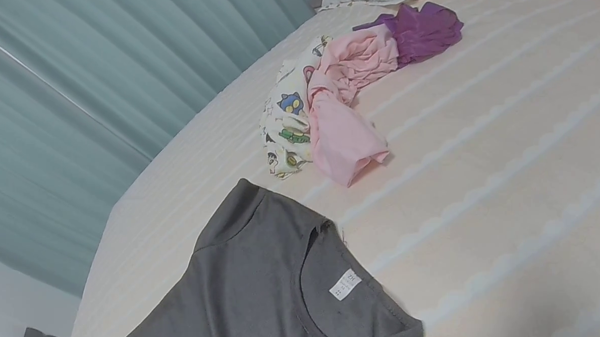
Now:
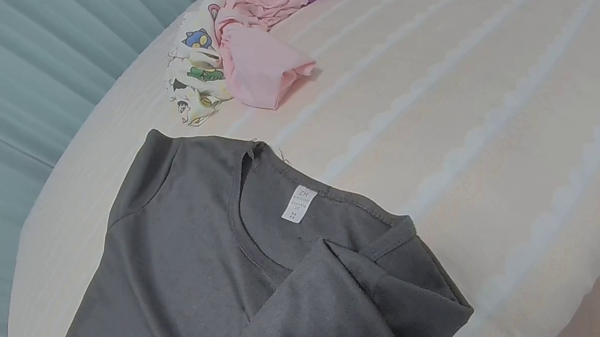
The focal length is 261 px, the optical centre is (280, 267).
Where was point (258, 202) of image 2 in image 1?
[316, 271]
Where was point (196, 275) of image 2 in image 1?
[257, 316]
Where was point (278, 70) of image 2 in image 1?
[355, 156]
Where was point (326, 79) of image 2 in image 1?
[396, 167]
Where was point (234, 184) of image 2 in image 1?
[301, 250]
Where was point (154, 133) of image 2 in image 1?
[244, 182]
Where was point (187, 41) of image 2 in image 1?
[281, 103]
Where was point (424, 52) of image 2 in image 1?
[488, 157]
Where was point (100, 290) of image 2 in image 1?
[178, 298]
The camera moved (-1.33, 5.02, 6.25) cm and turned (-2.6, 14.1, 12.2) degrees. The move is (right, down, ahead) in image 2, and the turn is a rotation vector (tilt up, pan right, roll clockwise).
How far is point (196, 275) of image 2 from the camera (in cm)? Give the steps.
In image 1: (257, 316)
Lens distortion: small
With the camera's turn undone = (257, 316) rotated by (2.6, -14.1, -12.2) degrees = (201, 317)
Shift in y = 317 - 275 = 42 px
Pixels from centre = 317 - 267 = 50 px
Depth = (focal length * move down - pixels from centre * move ahead) / shift = (261 * 5.02 - 50 * 6.25) / 42 = (1310.22 - 312.5) / 42 = 997.72 / 42 = 23.8 cm
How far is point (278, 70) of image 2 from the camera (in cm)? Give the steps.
In image 1: (355, 156)
Lens distortion: too large to triangulate
Depth by eye: about 23.3 cm
